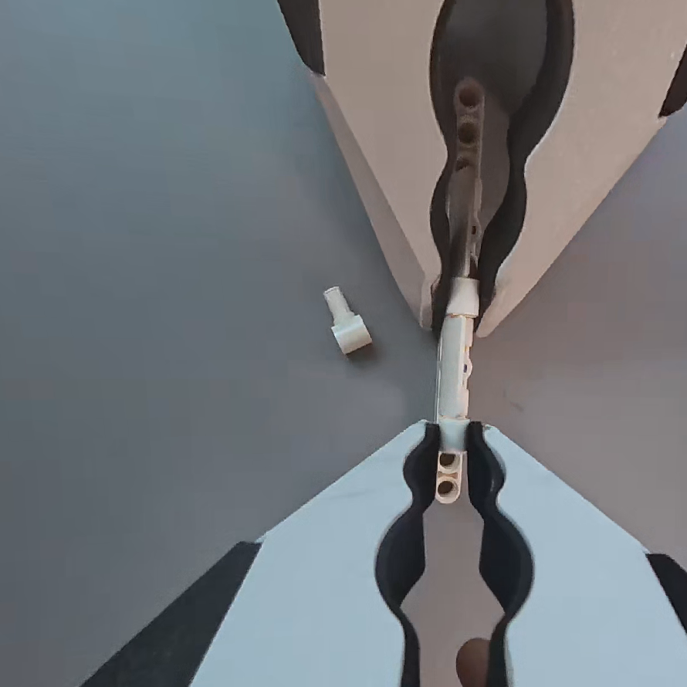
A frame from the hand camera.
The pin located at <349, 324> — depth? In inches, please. 6.4 in
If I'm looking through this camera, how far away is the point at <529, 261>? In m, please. 0.137 m
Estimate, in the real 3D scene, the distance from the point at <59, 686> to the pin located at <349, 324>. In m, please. 0.126 m
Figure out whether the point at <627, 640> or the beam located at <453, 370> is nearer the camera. the point at <627, 640>
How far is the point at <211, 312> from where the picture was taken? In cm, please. 17.2 cm
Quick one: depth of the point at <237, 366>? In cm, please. 17.1 cm
